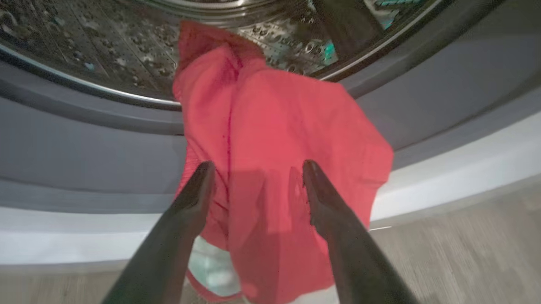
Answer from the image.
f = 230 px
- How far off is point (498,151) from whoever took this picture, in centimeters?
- I'd estimate 14.6 cm.
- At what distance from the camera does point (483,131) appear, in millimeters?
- It's roughly 119 mm from the lens.
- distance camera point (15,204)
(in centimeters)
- Point (15,204) sits about 11.5 cm away.
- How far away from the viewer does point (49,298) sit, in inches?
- I'd estimate 15.5 in.
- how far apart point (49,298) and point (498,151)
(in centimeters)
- My estimate is 65.8 cm.
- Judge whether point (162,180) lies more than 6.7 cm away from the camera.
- yes
